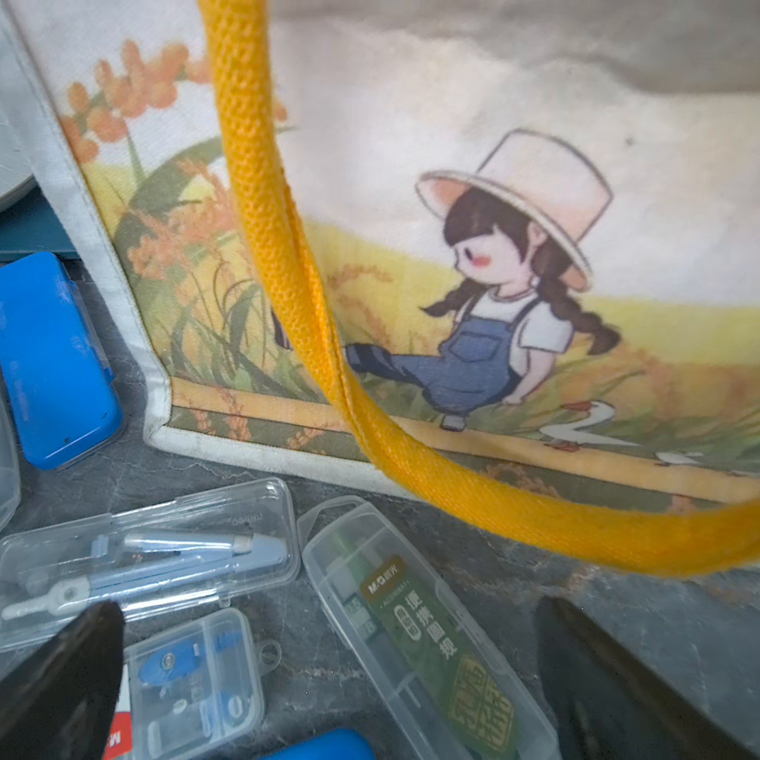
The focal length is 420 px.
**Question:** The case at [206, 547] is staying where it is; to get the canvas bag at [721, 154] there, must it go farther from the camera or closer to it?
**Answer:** Farther

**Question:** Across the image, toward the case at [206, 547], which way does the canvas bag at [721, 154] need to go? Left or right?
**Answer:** Left

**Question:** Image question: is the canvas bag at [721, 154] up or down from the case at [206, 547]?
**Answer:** Up

